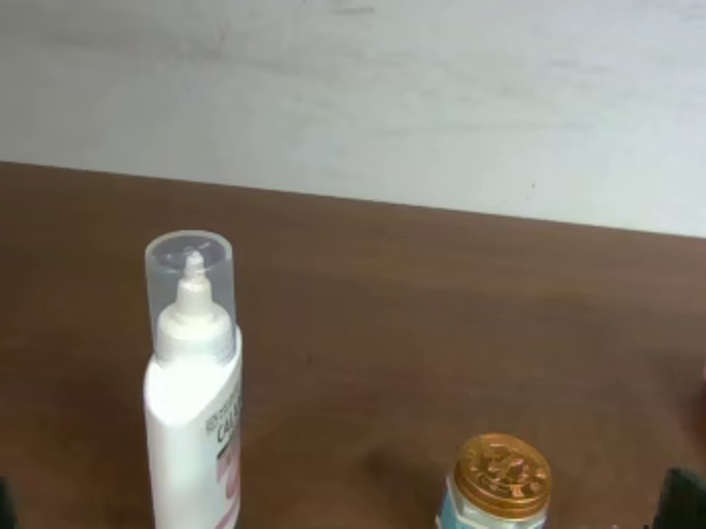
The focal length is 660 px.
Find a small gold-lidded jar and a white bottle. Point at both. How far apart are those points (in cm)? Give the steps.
Small gold-lidded jar: at (491, 517), depth ≈ 26.3 cm
White bottle: at (194, 366), depth ≈ 22.6 cm
Offset in the image plane ≈ 12.9 cm
Depth offset = 26.3 − 22.6 = 3.7 cm
Straight-line distance = √(offset in the image plane² + depth offset²) = √(12.9² + 3.7²) = 13.4 cm
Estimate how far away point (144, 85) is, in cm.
59.9
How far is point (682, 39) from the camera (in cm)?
54.5
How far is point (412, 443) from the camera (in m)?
0.351
